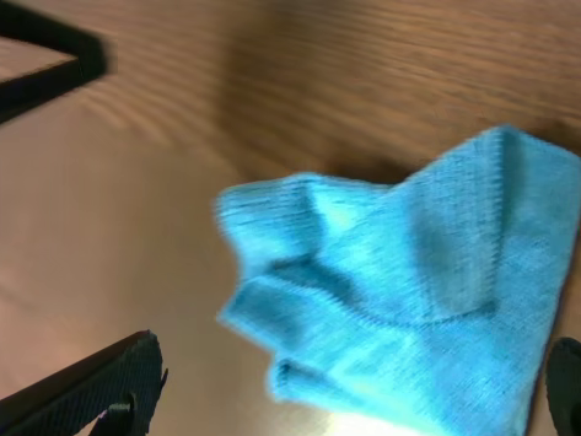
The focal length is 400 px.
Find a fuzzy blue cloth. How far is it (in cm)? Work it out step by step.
Position in the image: (396, 300)
Endpoints: (219, 220), (557, 302)
Size in pixels = sqrt((557 - 219)^2 + (302 - 220)^2) = 348 px
Real size: about 16.3 cm
Distance from the camera = focal length * real size / size in pixels = 400 * 16.3 / 348 = 18.7 cm
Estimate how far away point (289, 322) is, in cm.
19.6
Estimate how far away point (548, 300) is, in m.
0.172
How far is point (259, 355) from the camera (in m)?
0.250
